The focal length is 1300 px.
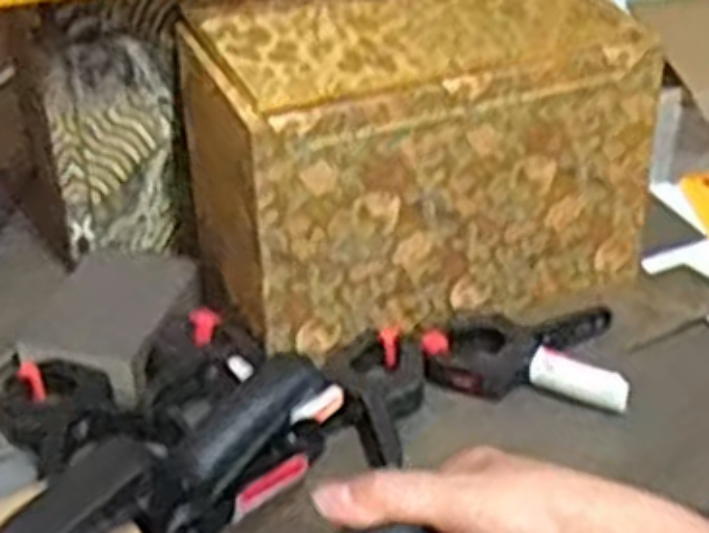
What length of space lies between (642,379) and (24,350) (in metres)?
0.340

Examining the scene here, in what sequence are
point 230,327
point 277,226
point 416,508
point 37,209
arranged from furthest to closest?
point 37,209
point 230,327
point 277,226
point 416,508

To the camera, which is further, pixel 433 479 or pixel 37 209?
pixel 37 209

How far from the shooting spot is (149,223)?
79.7 cm

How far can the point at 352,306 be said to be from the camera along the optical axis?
71.2 centimetres

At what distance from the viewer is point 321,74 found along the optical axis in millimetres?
659

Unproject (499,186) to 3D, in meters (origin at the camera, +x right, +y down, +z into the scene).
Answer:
(0.080, -0.044, 0.712)

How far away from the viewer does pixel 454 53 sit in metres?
0.687

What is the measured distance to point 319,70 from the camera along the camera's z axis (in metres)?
0.664

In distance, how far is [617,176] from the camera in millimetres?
739

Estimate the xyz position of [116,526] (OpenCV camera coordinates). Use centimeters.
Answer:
(-9.5, 10.5, 53.1)

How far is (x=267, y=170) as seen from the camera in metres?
0.645

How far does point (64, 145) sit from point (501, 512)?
364mm

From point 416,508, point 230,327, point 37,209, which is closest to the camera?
point 416,508

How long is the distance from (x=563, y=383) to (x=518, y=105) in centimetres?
15.1

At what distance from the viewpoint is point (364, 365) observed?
714 mm

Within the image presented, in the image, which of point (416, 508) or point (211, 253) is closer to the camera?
point (416, 508)

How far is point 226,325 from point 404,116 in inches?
6.42

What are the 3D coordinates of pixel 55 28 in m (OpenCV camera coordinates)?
(-0.159, -0.127, 0.706)

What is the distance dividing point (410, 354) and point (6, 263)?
26.8 centimetres

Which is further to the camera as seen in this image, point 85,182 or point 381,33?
point 85,182

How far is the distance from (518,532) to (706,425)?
0.678 feet

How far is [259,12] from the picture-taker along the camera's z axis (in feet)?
2.313
